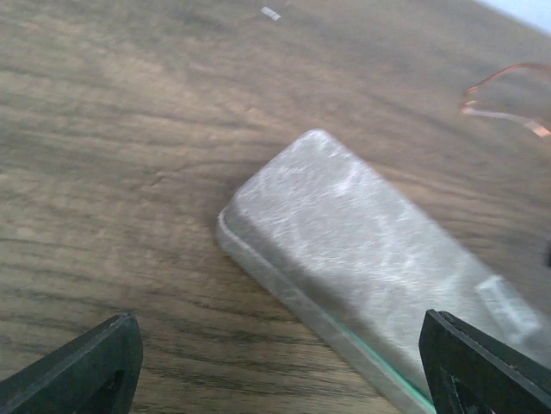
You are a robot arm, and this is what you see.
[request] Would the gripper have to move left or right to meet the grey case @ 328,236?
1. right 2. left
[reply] 1
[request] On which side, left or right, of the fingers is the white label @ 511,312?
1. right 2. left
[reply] 1
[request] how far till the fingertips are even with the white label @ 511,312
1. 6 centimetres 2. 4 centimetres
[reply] 2
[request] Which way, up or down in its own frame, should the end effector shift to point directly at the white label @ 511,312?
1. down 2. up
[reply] 1
